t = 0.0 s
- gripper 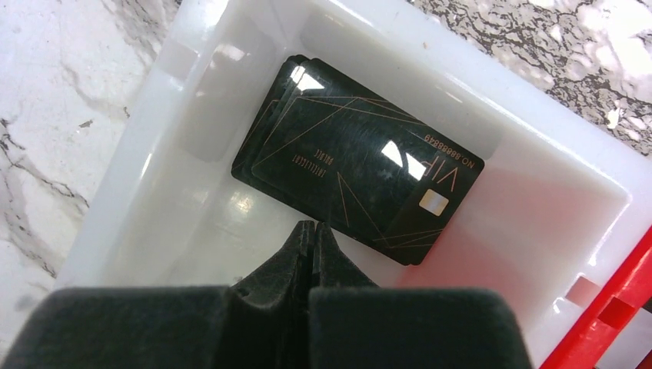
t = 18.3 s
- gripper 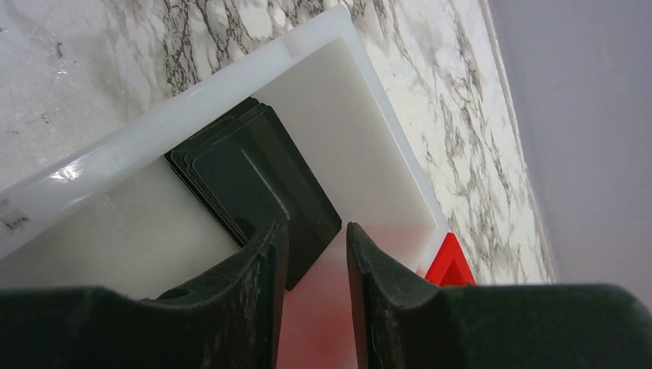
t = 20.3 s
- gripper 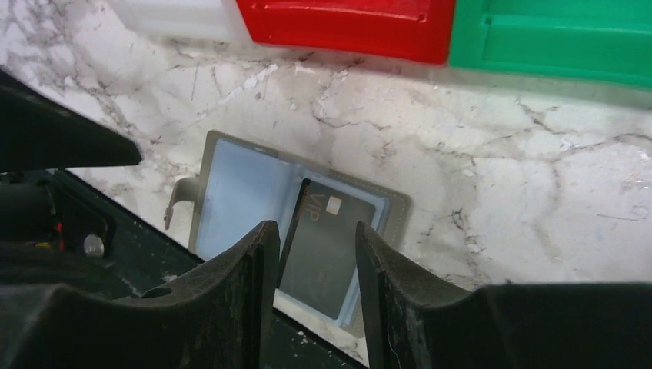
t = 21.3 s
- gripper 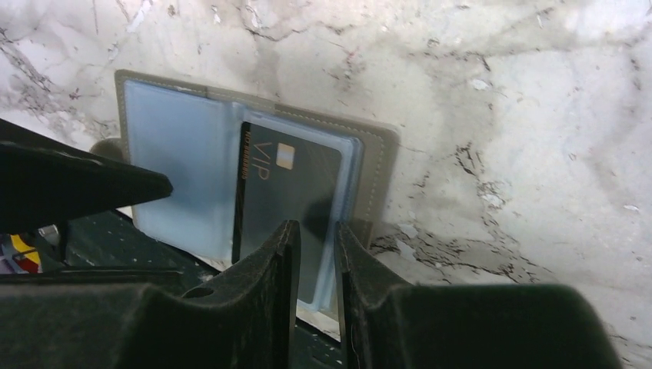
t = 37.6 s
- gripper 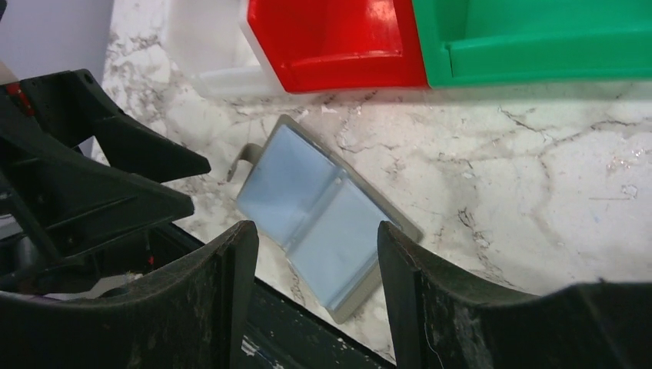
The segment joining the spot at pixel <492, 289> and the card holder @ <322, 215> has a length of 8.2 inches.
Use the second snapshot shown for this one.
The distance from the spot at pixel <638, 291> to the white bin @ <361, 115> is 23.4 inches.
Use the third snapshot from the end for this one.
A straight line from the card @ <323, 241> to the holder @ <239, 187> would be 2.8 inches long.
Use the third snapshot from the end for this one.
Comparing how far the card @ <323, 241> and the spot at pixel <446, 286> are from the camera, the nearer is the spot at pixel <446, 286>.
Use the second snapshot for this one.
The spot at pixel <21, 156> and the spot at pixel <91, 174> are 3.2 inches apart.
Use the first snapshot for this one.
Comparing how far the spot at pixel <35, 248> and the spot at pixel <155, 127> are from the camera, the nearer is the spot at pixel <155, 127>.
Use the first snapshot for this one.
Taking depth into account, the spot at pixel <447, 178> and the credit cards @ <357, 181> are 1.5 inches apart.
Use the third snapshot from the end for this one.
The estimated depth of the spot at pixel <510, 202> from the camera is 7.5 inches.
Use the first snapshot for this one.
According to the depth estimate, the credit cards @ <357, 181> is 5.6 inches from the camera.
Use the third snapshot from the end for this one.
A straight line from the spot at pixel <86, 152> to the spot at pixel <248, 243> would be 3.8 inches long.
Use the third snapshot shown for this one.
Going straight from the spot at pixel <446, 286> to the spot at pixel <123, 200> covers 13.1 inches.
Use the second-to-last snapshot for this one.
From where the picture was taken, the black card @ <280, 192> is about 6.4 inches away.
